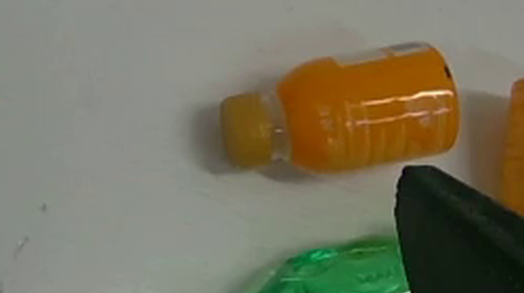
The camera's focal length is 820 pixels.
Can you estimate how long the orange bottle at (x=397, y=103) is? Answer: 11.9 centimeters
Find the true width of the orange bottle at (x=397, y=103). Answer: 5.9 centimeters
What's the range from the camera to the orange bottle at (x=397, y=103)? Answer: 41.0 centimeters
